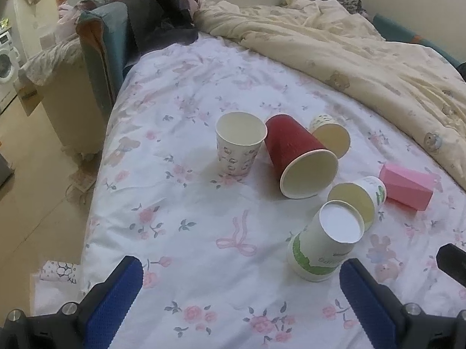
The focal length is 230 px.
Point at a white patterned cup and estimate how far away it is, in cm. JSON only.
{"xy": [239, 143], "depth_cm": 28.3}
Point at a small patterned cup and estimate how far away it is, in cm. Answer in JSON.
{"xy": [330, 134], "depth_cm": 34.6}
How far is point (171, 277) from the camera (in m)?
0.231
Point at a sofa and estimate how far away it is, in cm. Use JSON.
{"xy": [100, 49], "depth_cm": 36.4}
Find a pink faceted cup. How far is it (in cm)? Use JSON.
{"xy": [405, 187], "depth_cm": 30.7}
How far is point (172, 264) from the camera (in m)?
0.240
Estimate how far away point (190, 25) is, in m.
0.843
